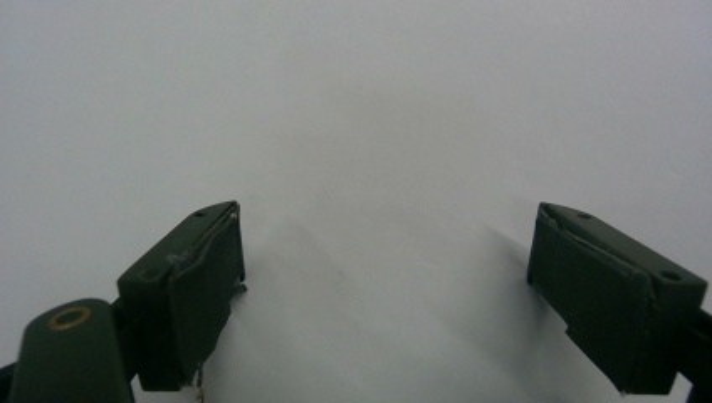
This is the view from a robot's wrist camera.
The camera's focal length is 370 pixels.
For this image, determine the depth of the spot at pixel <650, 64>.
149 millimetres
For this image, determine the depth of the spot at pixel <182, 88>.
137 millimetres
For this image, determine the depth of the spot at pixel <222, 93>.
136 millimetres
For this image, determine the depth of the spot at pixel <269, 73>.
141 millimetres
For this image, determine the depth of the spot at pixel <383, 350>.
94 millimetres
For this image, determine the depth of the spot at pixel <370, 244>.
107 millimetres
